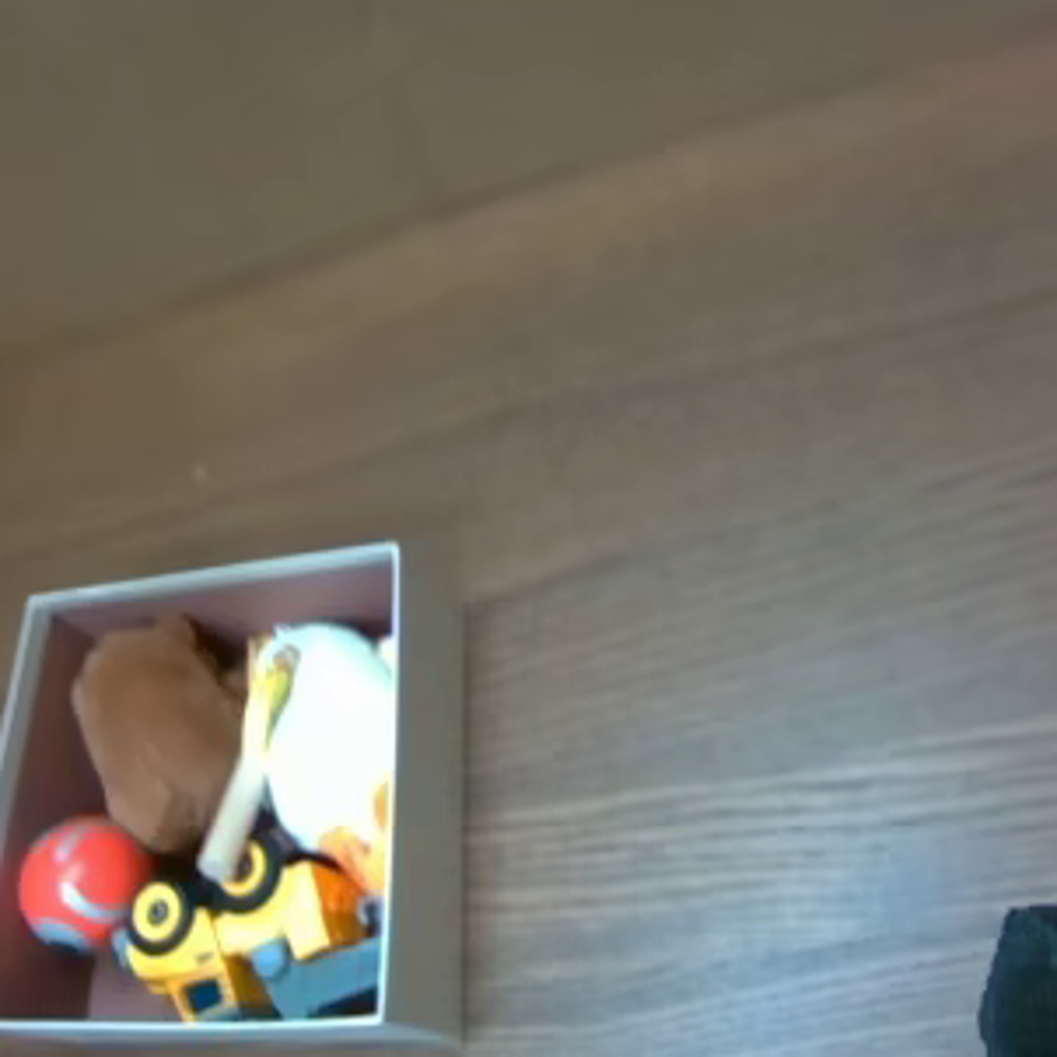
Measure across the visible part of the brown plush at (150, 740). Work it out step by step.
Real size: about 6.5 cm
Edge pixels: (95, 759), (238, 712)
Size in pixels = sqrt((238 - 95)^2 + (759 - 712)^2) = 151 px
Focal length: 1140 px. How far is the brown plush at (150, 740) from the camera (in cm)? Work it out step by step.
Depth = focal length * real size / size in pixels = 1140 * 6.5 / 151 = 49.1 cm
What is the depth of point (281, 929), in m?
0.460
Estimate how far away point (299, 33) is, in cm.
57.8
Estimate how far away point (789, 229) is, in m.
0.598
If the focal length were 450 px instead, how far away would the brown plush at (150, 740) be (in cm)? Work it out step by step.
Depth = focal length * real size / size in pixels = 450 * 6.5 / 151 = 19.4 cm
